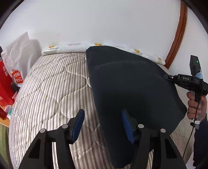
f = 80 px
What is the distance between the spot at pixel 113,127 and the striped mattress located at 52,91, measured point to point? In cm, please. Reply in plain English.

Taking depth into account, the spot at pixel 113,127 and the striped mattress located at 52,91 are 17.9 centimetres apart.

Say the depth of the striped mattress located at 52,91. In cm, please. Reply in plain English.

Seen from the camera, the striped mattress located at 52,91 lies at a depth of 18.6 centimetres.

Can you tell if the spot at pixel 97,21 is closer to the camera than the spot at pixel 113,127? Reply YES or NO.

NO.

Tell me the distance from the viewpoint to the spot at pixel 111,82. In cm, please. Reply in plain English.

The distance between the lens and the spot at pixel 111,82 is 17.3 centimetres.

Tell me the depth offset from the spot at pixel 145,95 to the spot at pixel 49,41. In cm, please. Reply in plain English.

From the viewpoint, the spot at pixel 49,41 is farther than the spot at pixel 145,95 by approximately 13.8 centimetres.

